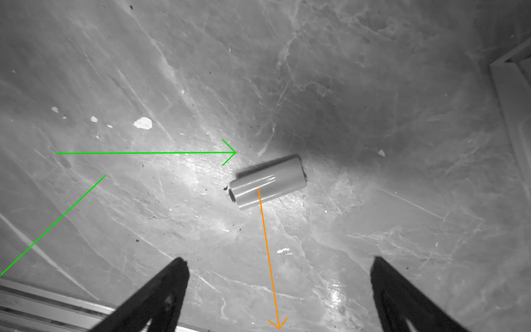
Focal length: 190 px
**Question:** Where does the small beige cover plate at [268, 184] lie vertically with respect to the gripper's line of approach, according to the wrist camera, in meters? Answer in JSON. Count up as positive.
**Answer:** {"up_m": 0.004}

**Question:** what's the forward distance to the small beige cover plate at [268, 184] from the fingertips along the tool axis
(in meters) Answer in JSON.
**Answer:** {"answer_m": 0.063}

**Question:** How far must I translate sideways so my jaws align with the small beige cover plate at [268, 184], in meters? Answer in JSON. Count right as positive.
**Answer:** {"right_m": -0.006}

